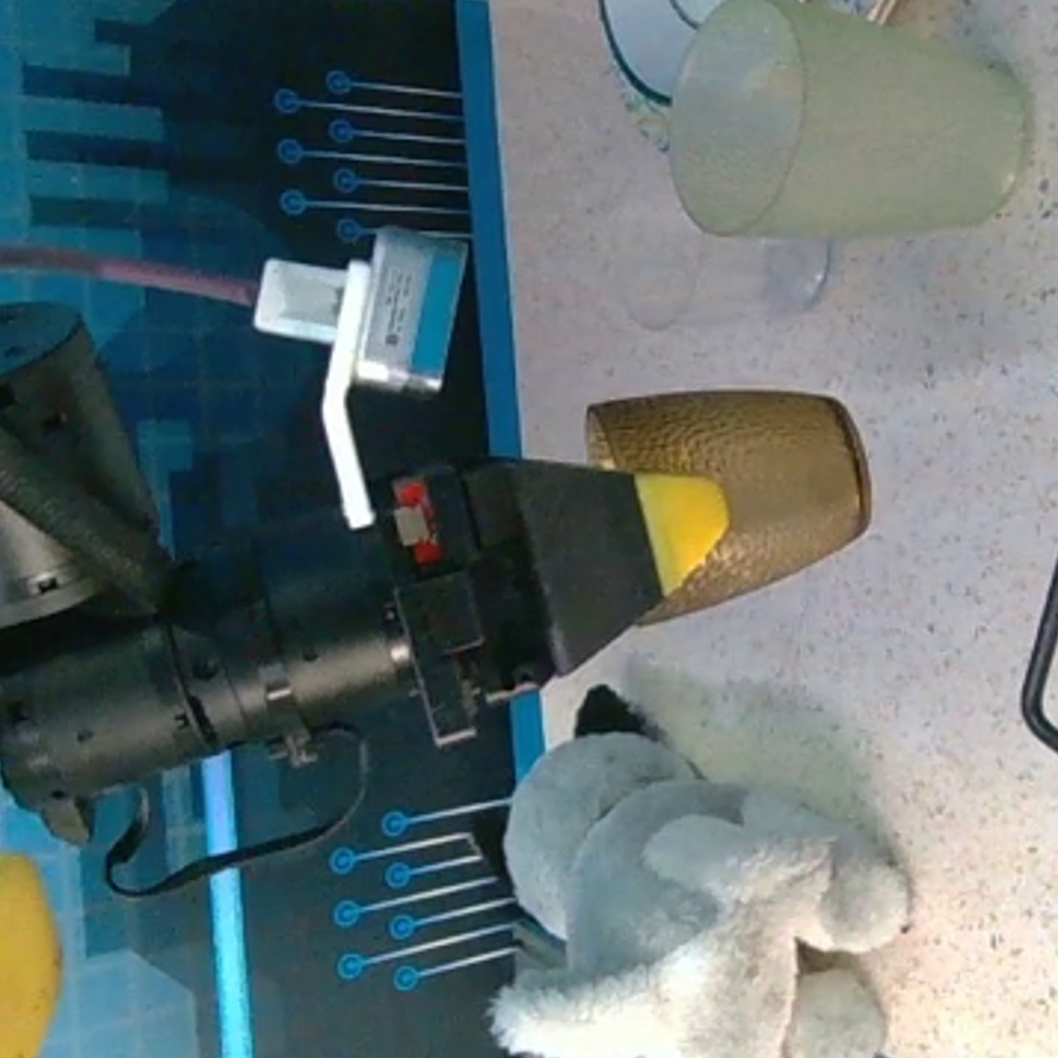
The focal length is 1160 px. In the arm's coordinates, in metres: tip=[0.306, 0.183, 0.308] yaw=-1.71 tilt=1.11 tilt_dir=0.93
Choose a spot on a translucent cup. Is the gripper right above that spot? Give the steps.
Translucent cup: at (825, 122)
Going straight down, the gripper lands: right of the image
Gap right in the image ≈ -0.205 m
Gap up in the image ≈ 0.142 m
Image right, in the arm's axes = (cos(yaw), sin(yaw)) = (cos(-1.71), sin(-1.71)) = (-0.139, -0.990)
Image up, in the arm's axes = (-sin(yaw), cos(yaw)) = (0.990, -0.139)
Move = gap right × image right + gap up × image up = -0.205 × (-0.139, -0.990) + 0.142 × (0.990, -0.139) = (0.169, 0.183) m
Target = tip + move = (0.306, 0.183) + (0.169, 0.183) = (0.475, 0.366) m
Distance to move = √(0.169² + 0.183²) = 0.249 m
Lined up (within 0.02 m)? 0.249 ≥ 0.02, so no
